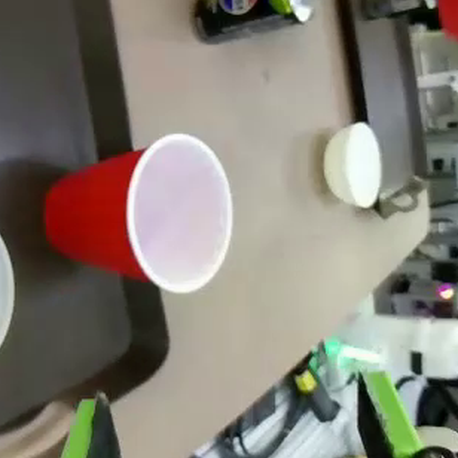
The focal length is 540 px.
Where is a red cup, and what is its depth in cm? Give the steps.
Pixel: (168, 183)
Edge pixels: (68, 175), (231, 231)
Span in the image = √((231 − 68)² + (231 − 175)²) = 172 px
True span ≈ 11.8 cm
Depth = focal length × true span ÷ span in the image = 540 × 11.8 ÷ 172 = 37.0 cm
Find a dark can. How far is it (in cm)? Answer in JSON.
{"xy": [280, 0], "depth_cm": 44.9}
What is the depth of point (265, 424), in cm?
85.2
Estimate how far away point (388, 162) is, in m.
0.92
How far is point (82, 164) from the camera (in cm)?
40.5
